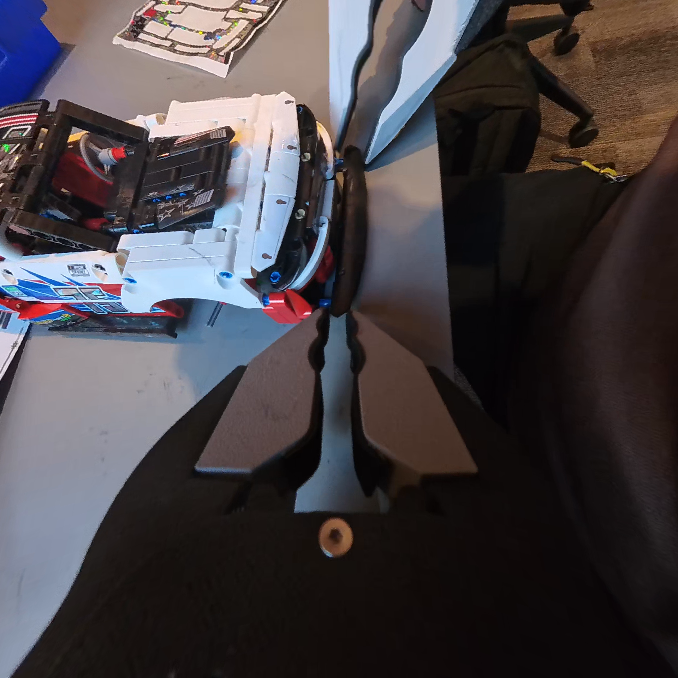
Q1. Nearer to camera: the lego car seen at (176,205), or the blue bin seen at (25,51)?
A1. It's the lego car.

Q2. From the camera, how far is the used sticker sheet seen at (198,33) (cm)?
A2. It's about 25 cm away.

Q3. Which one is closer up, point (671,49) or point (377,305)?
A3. Point (377,305) is the nearer one.

